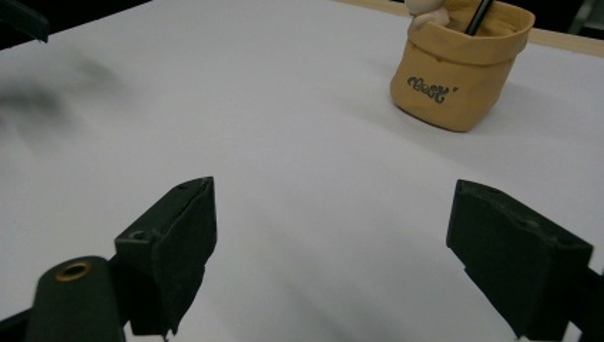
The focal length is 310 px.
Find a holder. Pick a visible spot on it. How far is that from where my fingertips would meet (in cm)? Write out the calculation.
Where the fingertips would meet: pixel (326, 189), depth ≈ 11.2 cm
Holder: pixel (455, 67), depth ≈ 21.1 cm
Forward = object depth − fingertip depth = 21.1 − 11.2 = 9.9 cm
Right of the fingertips ≈ 9.6 cm
Down from the fingertips ≈ -7.7 cm
Total distance = √(forward² + right² + down²) = √(9.9² + 9.6² + (-7.7)²) = 15.8 cm
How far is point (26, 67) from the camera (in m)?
0.397
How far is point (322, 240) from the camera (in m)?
0.190
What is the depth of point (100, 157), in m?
0.265
